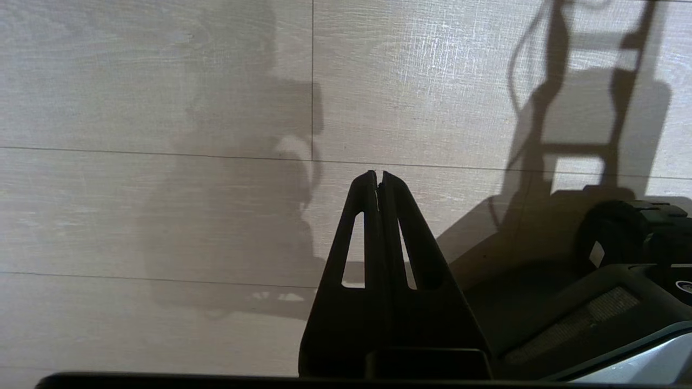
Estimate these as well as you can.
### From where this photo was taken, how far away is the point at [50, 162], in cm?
46.0

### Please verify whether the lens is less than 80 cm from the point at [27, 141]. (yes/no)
Yes

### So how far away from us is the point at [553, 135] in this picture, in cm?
42.8

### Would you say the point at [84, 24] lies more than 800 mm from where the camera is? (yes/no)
No

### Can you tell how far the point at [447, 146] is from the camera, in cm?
43.7

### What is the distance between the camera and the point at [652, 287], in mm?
273

